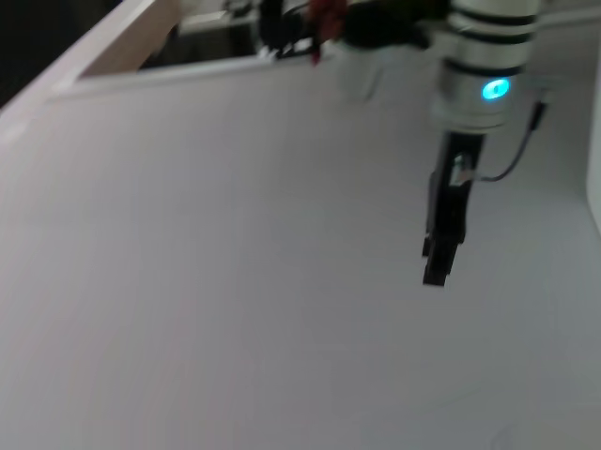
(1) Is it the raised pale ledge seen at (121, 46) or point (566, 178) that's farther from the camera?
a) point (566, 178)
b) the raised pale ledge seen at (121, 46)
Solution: b
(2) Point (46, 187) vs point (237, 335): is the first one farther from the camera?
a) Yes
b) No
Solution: a
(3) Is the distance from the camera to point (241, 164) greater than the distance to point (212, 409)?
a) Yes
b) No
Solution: a
